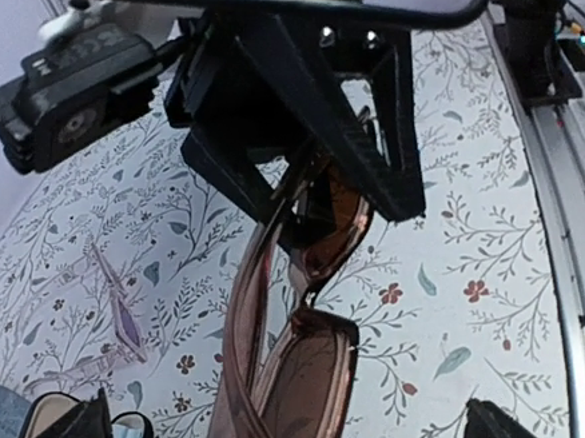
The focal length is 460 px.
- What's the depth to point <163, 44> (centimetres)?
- 15.3 cm
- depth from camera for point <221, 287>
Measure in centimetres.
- 39.1 cm
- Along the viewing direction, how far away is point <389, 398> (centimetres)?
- 27.3 cm
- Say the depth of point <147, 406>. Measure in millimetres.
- 326 mm
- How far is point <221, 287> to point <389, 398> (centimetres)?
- 18.0 cm
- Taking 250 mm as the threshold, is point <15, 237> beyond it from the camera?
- Yep
